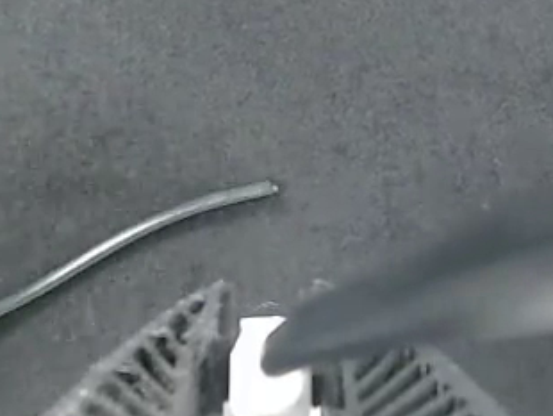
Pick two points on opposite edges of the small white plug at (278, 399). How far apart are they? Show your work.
Real size ~ 1.2 cm
Opposite edges: (227, 399), (311, 399)
Apparent size = 311 - 227 = 84 px
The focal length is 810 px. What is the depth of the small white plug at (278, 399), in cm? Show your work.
Depth = focal length * real size / apparent size = 810 * 1.2 / 84 = 11.6 cm
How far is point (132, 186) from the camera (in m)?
0.23
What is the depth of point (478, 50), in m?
0.25
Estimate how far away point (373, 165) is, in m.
0.24
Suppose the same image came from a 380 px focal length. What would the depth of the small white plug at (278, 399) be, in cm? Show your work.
Depth = focal length * real size / apparent size = 380 * 1.2 / 84 = 5.4 cm
